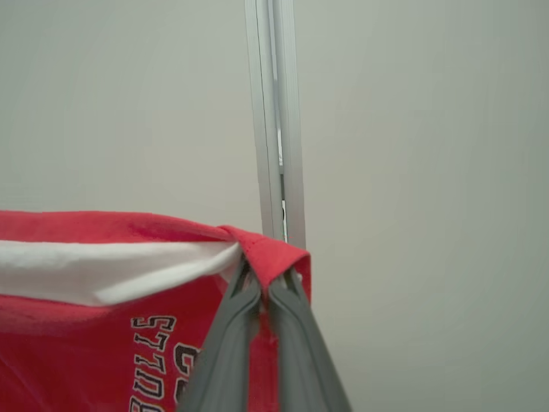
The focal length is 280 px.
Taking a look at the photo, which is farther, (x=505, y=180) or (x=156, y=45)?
(x=156, y=45)

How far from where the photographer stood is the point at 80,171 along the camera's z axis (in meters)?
0.552

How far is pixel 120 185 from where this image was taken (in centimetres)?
53.6

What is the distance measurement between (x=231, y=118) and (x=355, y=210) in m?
0.252

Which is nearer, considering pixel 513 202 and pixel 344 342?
pixel 513 202

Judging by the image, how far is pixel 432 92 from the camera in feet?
1.339

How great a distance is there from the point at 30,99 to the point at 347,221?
2.194 ft

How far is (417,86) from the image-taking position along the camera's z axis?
0.411 meters

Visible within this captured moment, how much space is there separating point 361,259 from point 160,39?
1.647ft

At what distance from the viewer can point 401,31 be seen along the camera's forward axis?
0.410 m

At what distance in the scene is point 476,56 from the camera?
1.277ft

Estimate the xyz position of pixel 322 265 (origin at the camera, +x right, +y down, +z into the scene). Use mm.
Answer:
(82, 100, 474)

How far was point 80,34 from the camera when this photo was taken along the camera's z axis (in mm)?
519

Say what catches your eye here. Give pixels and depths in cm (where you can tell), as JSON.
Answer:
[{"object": "garment", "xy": [39, 321]}, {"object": "metal post", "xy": [271, 127], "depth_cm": 46.3}]

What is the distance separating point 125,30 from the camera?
19.76 inches

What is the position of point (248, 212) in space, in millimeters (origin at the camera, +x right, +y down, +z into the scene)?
(-45, 11, 489)

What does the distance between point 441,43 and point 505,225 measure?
0.267 meters

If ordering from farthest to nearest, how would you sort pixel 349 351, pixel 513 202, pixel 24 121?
pixel 24 121
pixel 349 351
pixel 513 202
